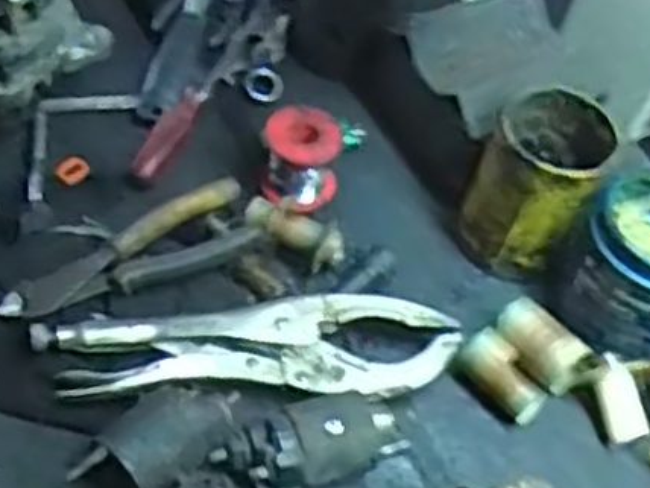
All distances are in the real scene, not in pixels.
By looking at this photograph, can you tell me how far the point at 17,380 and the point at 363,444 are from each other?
217 mm

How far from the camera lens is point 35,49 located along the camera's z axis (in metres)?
0.729

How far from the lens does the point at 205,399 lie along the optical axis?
25.52 inches

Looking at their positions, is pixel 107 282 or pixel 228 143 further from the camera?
pixel 228 143

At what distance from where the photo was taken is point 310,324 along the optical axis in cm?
69.1

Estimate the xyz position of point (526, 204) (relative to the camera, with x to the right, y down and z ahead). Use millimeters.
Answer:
(126, -25, 706)

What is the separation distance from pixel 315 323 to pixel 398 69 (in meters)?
0.238

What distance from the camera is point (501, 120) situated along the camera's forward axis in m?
0.708

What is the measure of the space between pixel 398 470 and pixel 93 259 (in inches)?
9.28

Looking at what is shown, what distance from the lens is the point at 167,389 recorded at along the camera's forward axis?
657mm

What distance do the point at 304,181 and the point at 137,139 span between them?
150 millimetres

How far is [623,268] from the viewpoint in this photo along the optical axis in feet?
2.200

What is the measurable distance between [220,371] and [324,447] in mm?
87

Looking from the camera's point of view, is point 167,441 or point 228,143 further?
point 228,143

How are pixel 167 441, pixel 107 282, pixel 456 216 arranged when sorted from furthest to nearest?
pixel 456 216, pixel 107 282, pixel 167 441

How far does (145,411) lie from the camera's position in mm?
631

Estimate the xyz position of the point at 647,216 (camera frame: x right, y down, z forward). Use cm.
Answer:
(20.9, -1.8, 74.0)

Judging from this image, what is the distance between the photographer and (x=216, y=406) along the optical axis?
64.0cm

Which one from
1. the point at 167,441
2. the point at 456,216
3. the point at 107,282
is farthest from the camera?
the point at 456,216

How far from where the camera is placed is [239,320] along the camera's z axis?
2.231 ft

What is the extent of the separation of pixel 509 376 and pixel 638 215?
148mm

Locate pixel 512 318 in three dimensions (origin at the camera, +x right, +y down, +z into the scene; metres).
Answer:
(0.116, 0.047, 0.696)
